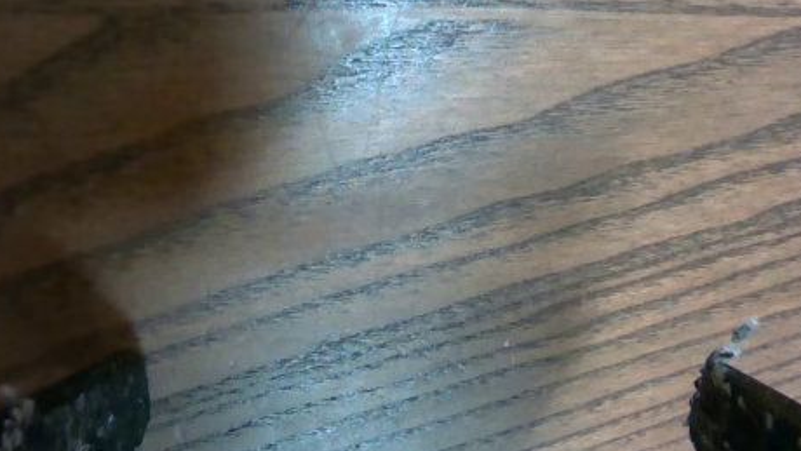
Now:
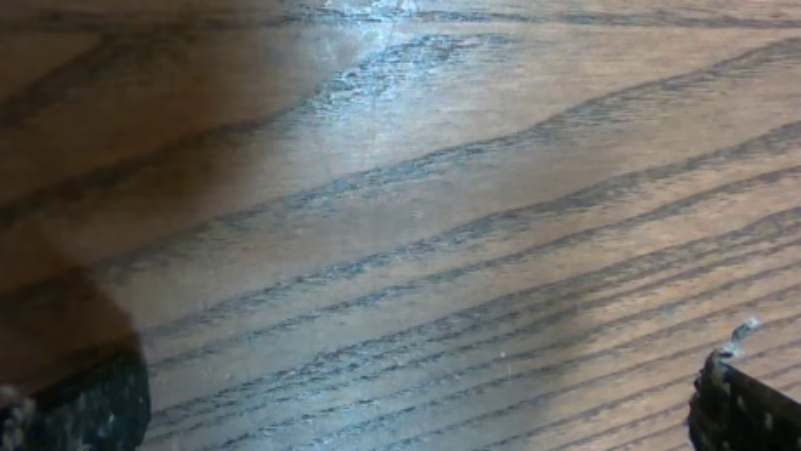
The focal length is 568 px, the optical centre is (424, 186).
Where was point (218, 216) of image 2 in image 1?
[221, 202]
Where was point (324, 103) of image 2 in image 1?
[329, 89]
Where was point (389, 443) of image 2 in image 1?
[391, 432]
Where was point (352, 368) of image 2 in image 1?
[355, 356]
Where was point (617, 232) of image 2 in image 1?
[622, 222]
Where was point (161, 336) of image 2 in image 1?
[163, 324]
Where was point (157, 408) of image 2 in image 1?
[159, 397]
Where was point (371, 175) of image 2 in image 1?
[376, 161]
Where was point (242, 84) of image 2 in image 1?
[246, 69]
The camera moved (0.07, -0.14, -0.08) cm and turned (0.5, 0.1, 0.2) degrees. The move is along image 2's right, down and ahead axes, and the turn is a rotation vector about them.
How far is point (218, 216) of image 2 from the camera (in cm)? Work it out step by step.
Same point in image 1: (221, 202)
Lens distortion: small
With the camera's turn undone = (221, 202) rotated by (-0.5, -0.1, -0.2) degrees = (220, 208)
Parallax in y = 208 − 216 = -8 px, too small to triangulate
Depth ≈ 9.5 cm
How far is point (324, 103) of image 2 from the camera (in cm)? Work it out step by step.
Same point in image 1: (329, 89)
Lens distortion: small
With the camera's turn undone = (329, 89) rotated by (-0.5, -0.1, -0.2) degrees = (328, 94)
Parallax in y = 94 − 103 = -9 px, too small to triangulate
Depth ≈ 9.5 cm
